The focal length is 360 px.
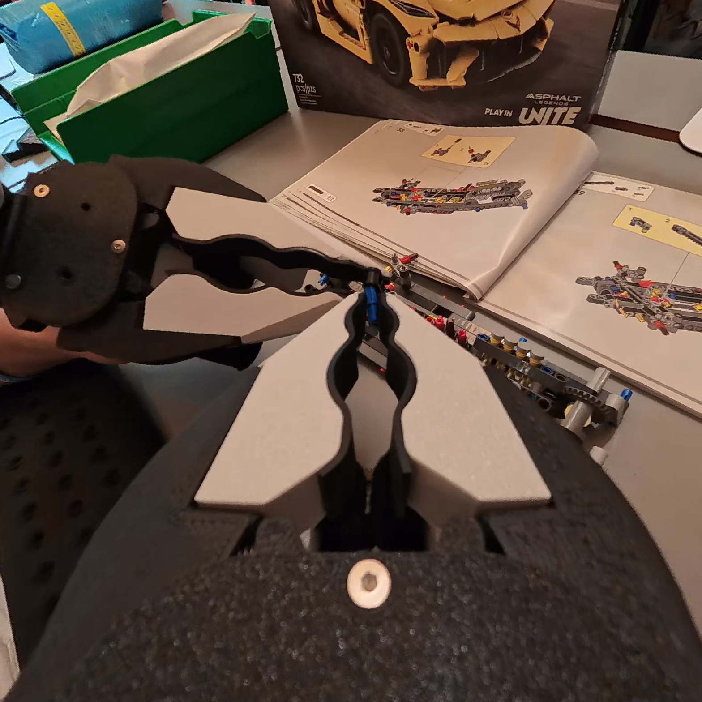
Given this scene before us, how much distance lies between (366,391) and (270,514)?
185mm

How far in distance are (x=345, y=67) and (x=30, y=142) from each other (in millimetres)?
536

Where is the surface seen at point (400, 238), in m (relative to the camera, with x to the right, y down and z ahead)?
(0.045, -0.100, 0.313)

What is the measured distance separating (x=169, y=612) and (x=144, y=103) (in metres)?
0.505

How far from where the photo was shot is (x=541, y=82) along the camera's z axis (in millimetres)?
321

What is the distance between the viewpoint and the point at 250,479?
2.76 inches

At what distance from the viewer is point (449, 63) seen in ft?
1.167

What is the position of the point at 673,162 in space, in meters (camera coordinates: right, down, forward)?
(0.293, -0.170, 0.298)

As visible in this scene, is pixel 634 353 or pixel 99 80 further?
pixel 99 80

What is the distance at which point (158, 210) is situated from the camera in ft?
0.537

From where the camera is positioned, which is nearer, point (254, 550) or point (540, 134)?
point (254, 550)

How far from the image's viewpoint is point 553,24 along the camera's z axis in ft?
0.941

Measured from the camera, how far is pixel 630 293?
236mm

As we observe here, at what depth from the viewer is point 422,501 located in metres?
0.071

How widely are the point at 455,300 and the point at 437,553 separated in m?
0.237

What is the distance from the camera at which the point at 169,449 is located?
77mm

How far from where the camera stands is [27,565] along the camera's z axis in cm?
21.7

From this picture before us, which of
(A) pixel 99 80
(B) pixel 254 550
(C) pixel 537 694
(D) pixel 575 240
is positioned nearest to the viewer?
(C) pixel 537 694

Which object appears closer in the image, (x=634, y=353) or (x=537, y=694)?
(x=537, y=694)

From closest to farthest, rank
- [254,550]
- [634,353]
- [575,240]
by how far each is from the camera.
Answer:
[254,550]
[634,353]
[575,240]

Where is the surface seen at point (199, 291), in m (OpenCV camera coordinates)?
(-0.062, -0.025, 0.155)

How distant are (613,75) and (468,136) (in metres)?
0.210

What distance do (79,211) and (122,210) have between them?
0.057ft
